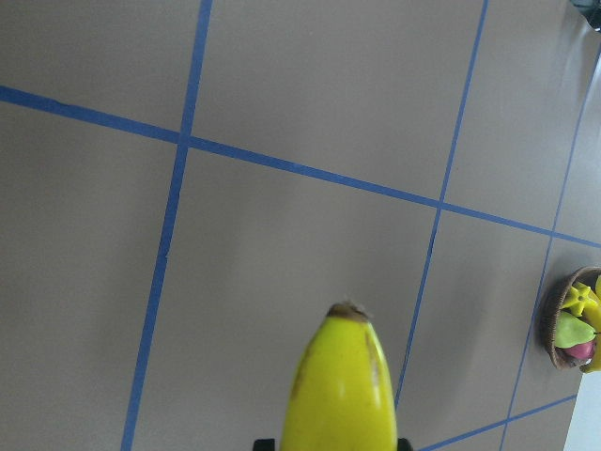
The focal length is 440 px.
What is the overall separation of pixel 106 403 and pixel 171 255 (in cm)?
13.9

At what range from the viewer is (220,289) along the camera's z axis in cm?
42.8

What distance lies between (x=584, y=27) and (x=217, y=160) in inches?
30.80

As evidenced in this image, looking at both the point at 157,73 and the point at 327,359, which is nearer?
the point at 327,359

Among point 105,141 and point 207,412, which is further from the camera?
point 207,412

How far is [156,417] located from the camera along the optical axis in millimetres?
410

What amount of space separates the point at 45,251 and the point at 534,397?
1.02 meters

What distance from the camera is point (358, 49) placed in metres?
0.48

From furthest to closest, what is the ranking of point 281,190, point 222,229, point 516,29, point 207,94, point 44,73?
point 516,29
point 281,190
point 222,229
point 207,94
point 44,73

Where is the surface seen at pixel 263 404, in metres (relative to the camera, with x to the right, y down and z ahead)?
(-0.042, 0.198, 0.487)

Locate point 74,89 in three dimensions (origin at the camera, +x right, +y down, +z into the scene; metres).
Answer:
(-0.167, -0.102, 0.322)

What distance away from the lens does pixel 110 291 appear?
364 millimetres

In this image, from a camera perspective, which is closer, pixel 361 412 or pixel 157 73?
pixel 361 412

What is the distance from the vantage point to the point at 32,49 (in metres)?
0.30

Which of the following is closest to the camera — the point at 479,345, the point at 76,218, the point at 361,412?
the point at 361,412

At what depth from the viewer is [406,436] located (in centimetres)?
67.2

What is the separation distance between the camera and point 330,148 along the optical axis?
482mm

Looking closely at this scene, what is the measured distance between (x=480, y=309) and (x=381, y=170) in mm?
363

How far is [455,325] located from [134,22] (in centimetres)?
61.9

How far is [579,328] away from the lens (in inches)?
35.85

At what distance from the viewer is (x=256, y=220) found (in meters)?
0.44

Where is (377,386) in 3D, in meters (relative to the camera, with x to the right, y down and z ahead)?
(0.026, 0.054, 0.148)

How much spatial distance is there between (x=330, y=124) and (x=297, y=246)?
138 millimetres
